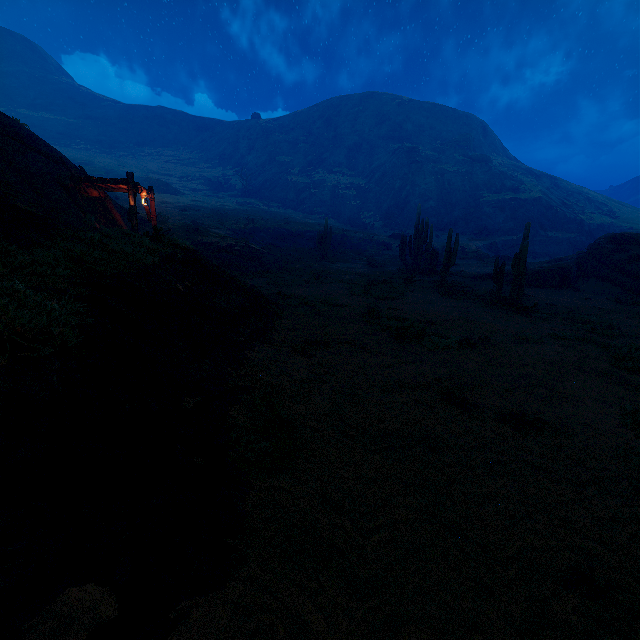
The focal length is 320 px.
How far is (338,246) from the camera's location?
40.0m

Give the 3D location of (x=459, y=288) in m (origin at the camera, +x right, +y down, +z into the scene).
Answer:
(8.66, -1.95, 19.86)

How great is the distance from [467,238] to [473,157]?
27.4 meters

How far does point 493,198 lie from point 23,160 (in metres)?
60.5

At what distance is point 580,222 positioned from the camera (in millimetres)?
50062

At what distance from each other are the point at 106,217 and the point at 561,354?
21.5m

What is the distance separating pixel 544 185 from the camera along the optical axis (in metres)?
64.2

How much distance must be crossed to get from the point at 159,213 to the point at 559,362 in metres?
30.9

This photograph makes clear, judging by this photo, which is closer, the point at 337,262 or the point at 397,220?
the point at 337,262

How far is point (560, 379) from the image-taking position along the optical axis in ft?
25.0

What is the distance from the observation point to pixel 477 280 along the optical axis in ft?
76.2

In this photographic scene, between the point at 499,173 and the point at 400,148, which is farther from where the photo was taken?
the point at 400,148

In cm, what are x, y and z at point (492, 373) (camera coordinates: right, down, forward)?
(423, 131, 785)

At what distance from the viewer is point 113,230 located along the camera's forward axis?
10.2 m

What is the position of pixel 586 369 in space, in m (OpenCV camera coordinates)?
(6.84, 1.27, 8.21)

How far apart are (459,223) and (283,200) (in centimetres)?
3505

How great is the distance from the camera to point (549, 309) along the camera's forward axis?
15.1m

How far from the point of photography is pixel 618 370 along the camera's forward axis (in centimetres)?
829

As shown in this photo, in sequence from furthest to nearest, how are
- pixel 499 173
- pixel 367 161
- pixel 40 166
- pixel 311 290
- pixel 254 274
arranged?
pixel 367 161
pixel 499 173
pixel 254 274
pixel 311 290
pixel 40 166

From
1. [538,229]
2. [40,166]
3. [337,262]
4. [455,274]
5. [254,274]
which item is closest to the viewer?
[40,166]

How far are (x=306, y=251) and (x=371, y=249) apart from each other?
8.94m

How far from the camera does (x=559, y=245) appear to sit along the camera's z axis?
152 ft

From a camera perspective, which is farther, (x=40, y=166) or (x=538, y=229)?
(x=538, y=229)
